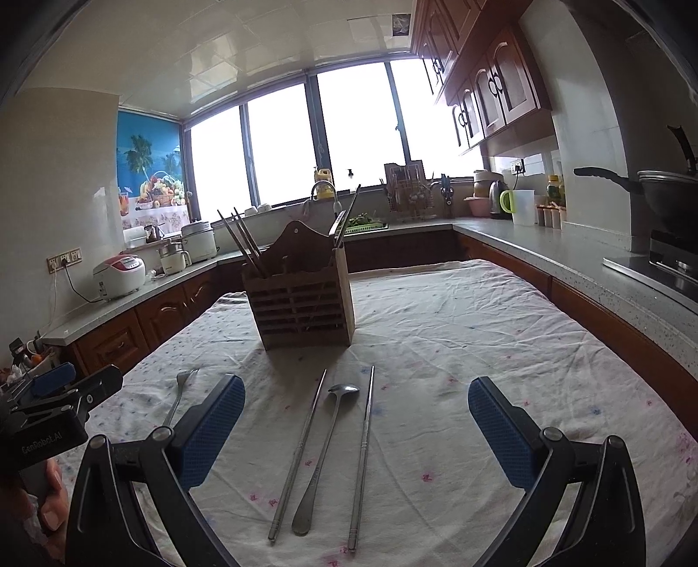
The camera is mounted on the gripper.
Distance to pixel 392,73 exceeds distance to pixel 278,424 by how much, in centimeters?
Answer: 139 centimetres
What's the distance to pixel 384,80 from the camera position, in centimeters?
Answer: 167 centimetres
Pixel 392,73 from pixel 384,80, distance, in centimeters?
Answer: 10 centimetres
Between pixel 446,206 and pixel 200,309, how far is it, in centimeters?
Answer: 166 centimetres
